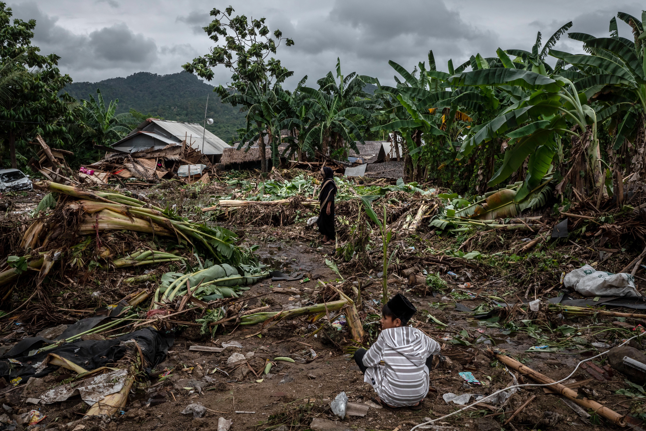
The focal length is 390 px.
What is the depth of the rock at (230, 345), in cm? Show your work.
Opposite edges: (221, 344), (241, 344)
Real size ≈ 20.3 cm
Apparent size = 241 - 221 = 20 px
Depth = focal length × real size / apparent size = 390 × 20.3 / 20 = 395.9 cm
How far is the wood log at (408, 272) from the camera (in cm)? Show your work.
Opposite edges: (400, 275), (419, 269)
Real size ≈ 29.0 cm
Apparent size = √((419 - 400)² + (275 - 269)²) = 20 px
Depth = focal length × real size / apparent size = 390 × 29.0 / 20 = 565.5 cm
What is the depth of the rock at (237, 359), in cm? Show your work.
Opposite edges: (226, 363), (244, 355)
Real size ≈ 17.5 cm
Apparent size = √((244 - 226)² + (363 - 355)²) = 20 px
Depth = focal length × real size / apparent size = 390 × 17.5 / 20 = 341.2 cm
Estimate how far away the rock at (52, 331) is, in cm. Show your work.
Opposite edges: (36, 335), (68, 326)
Real size ≈ 32.8 cm
Apparent size = √((68 - 36)² + (335 - 326)²) = 33 px
Depth = focal length × real size / apparent size = 390 × 32.8 / 33 = 387.6 cm
